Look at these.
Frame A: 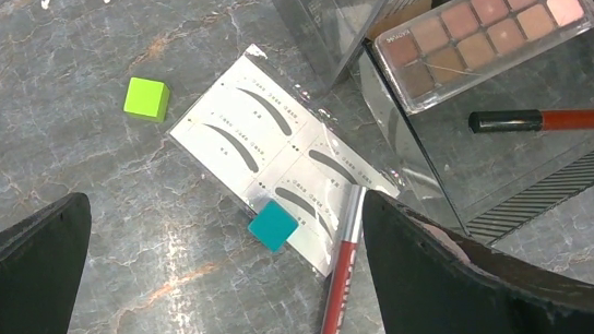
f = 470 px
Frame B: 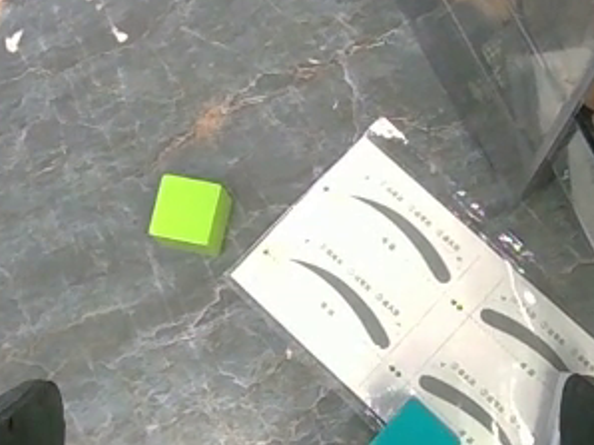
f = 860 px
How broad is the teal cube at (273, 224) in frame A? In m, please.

0.026 m

